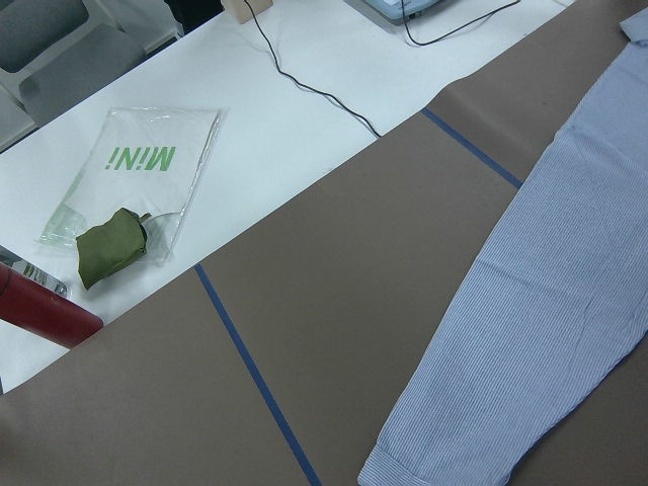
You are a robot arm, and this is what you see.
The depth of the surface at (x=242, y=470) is 507 millimeters.
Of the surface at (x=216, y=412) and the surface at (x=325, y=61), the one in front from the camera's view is the surface at (x=216, y=412).
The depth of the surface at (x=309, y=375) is 541 millimeters.
